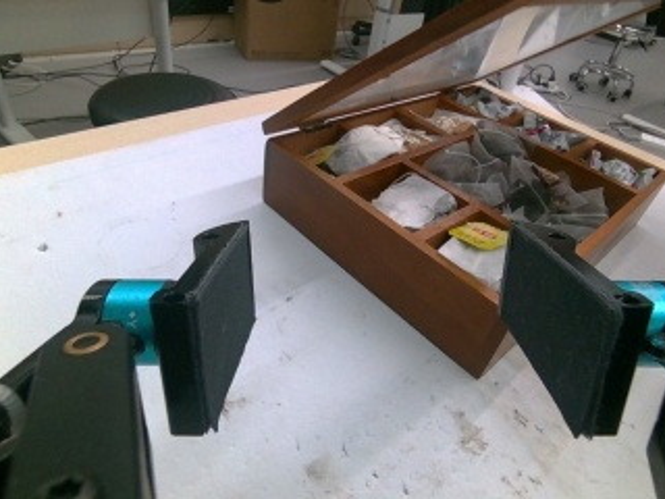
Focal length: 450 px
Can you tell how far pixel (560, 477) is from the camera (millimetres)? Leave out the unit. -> 204
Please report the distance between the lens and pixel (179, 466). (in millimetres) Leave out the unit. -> 187
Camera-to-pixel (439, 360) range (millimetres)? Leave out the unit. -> 245
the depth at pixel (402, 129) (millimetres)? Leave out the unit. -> 358
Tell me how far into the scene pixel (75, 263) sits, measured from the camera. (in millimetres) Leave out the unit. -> 266
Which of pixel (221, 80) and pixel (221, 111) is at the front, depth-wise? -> pixel (221, 111)
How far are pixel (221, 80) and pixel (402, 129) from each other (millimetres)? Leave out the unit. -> 2108
